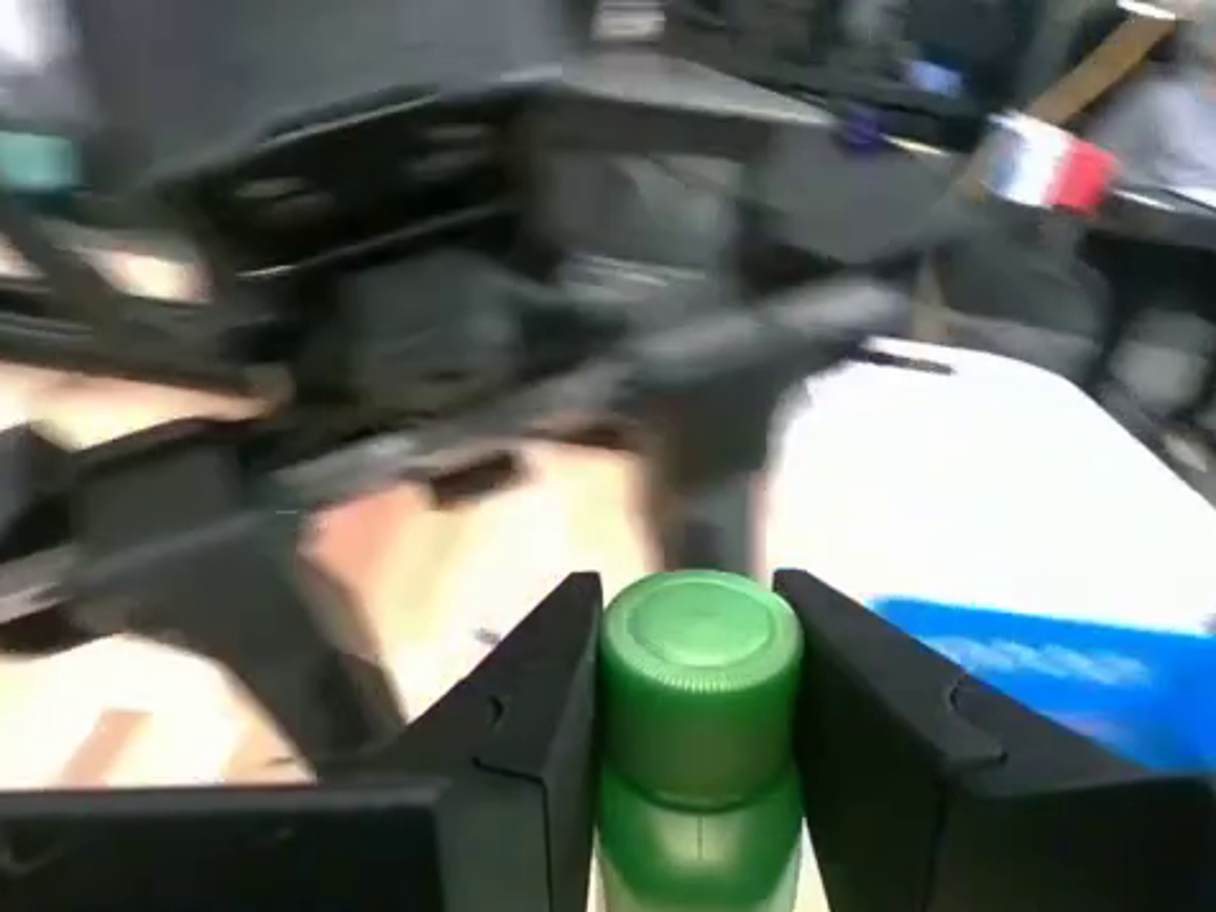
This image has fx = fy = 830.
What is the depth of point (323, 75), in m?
0.095
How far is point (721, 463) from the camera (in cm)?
13.9
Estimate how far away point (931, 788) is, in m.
0.061
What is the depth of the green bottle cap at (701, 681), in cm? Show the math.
Real size: about 2.5 cm
Edges: (701, 573), (701, 805)
Apparent size = 805 - 573 = 232 px
Depth = focal length * real size / apparent size = 830 * 2.5 / 232 = 8.9 cm
